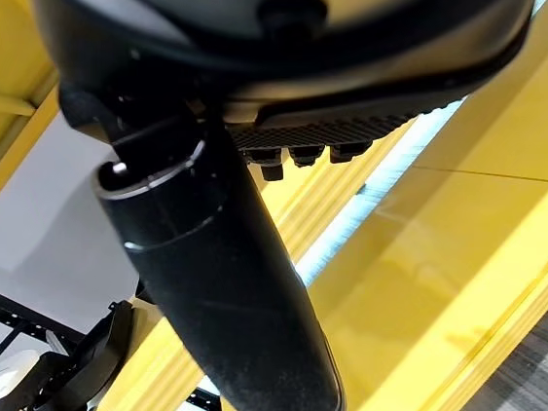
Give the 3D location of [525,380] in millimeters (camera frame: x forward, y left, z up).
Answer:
(478, -419, -292)

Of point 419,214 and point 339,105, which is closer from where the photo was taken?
point 339,105

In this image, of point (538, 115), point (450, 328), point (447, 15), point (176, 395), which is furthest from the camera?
point (538, 115)

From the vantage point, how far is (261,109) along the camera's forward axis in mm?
61

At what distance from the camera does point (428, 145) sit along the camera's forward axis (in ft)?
2.352

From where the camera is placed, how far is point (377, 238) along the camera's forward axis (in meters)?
0.643

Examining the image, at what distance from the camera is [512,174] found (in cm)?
50.3

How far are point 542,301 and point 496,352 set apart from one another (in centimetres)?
8.6

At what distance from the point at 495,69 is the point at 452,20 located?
22mm

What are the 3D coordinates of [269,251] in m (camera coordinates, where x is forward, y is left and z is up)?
(0.061, 0.001, -0.010)

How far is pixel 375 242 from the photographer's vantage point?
63.4 centimetres

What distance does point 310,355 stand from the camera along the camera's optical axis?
6.6cm

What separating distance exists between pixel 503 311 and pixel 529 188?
21.0cm

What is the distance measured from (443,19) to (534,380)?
664mm

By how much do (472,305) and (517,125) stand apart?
0.365 meters

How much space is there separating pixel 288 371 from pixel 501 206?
1.801 feet

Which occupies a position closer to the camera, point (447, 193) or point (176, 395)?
point (176, 395)

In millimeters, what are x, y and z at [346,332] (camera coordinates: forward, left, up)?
(538, -133, -236)

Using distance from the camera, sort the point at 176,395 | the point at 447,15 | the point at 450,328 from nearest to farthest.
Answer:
the point at 447,15, the point at 176,395, the point at 450,328

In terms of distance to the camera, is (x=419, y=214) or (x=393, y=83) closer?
(x=393, y=83)

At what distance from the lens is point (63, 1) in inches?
1.71

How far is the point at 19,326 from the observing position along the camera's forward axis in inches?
26.30

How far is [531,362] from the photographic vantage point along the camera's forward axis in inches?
19.08
